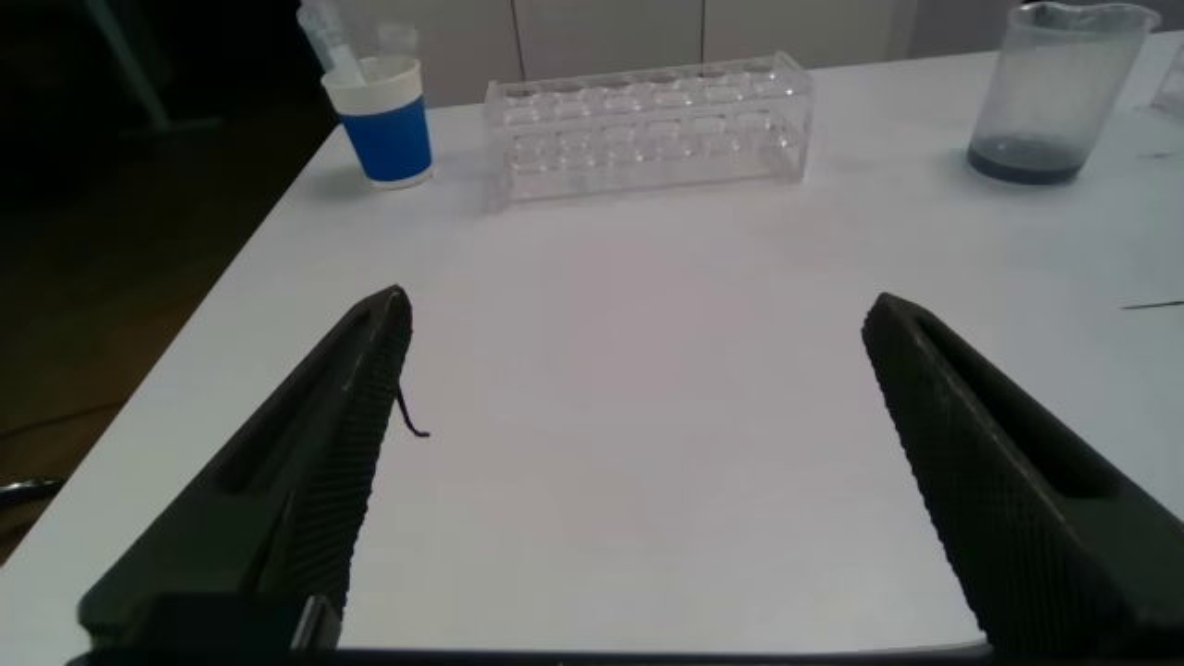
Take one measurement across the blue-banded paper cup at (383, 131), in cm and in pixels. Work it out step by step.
Physical size ≈ 8.8 cm
Edges: (372, 81), (397, 187)
Size in the image = √((397 − 372)² + (187 − 81)²) = 109 px
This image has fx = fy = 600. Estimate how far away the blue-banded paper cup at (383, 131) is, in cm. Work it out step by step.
Depth = focal length × physical size ÷ size in the image = 600 × 8.8 ÷ 109 = 48.4 cm
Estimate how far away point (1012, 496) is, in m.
0.076
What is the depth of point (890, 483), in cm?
25.3
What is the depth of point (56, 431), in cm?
143.7
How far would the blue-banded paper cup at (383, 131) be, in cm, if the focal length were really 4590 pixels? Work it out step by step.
Depth = focal length × physical size ÷ size in the image = 4590 × 8.8 ÷ 109 = 370.6 cm
